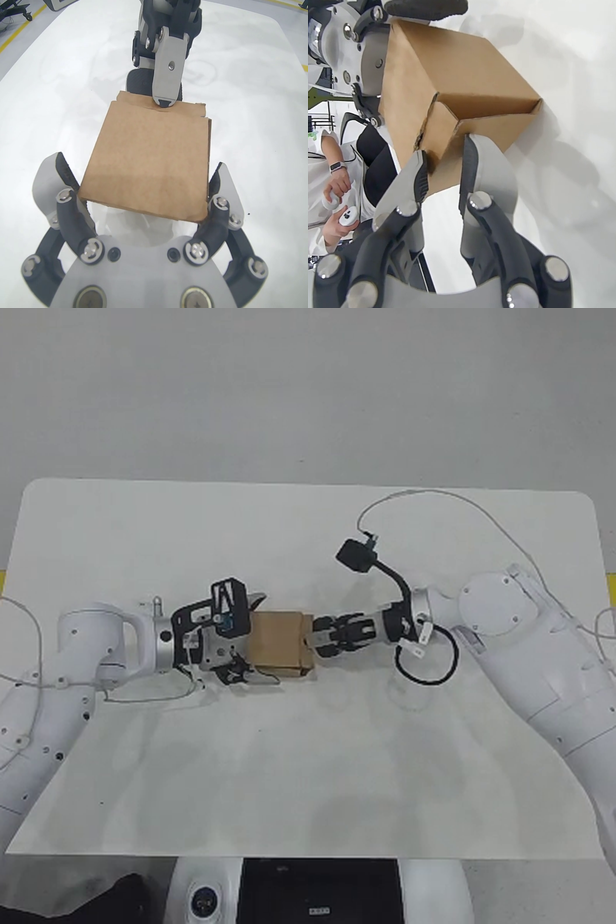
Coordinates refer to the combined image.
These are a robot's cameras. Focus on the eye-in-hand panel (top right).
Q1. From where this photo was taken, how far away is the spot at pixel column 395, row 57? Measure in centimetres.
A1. Roughly 14.5 cm from the viewpoint.

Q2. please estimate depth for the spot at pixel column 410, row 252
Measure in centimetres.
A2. Depth: 8.2 cm.

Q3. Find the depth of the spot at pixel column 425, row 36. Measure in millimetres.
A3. Depth: 140 mm.

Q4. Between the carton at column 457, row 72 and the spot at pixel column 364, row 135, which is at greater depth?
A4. I think the spot at pixel column 364, row 135.

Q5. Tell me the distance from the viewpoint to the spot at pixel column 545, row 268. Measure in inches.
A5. It's 2.7 in away.

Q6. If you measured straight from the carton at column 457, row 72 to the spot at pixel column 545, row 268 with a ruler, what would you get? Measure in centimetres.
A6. They're about 10.6 cm apart.

